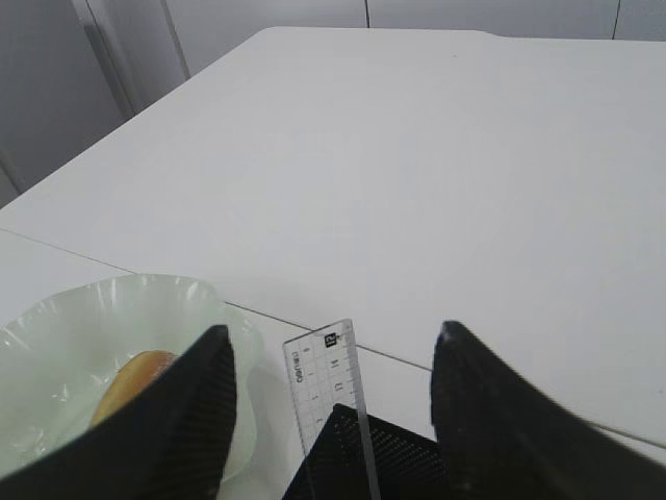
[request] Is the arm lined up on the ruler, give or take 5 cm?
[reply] no
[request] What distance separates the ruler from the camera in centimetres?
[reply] about 20 cm
